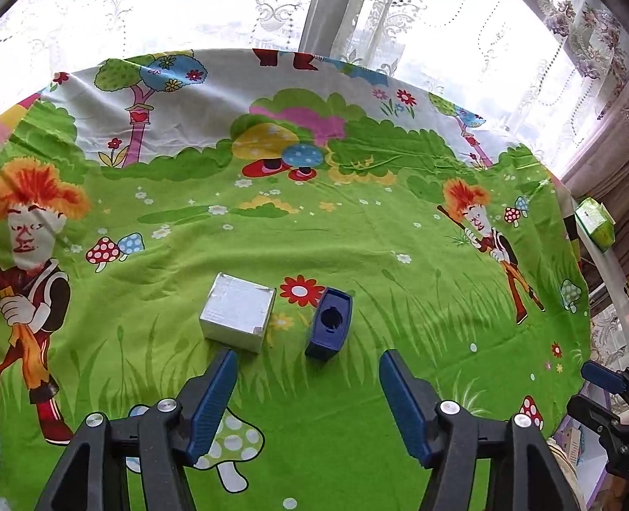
[request] The spot at pixel 347,387 — depth?
[reply] Roughly 189 mm
[request] The spot at pixel 175,388 — depth?
[reply] Roughly 152 mm
[request] The spot at pixel 347,508 — depth?
[reply] Roughly 127 mm
[request] The spot at pixel 282,388 — depth?
[reply] Roughly 177 mm
[request] The spot at pixel 283,314 — depth?
[reply] Roughly 215 mm
[request] The spot at pixel 173,181 — depth?
[reply] Roughly 271 mm
[request] Estimate how far from the lens the spot at pixel 425,387 is.
[reply] Roughly 81 mm
[request] Tell me the distance between the spot at pixel 347,387 and the spot at pixel 425,387.
[reply] Roughly 123 mm
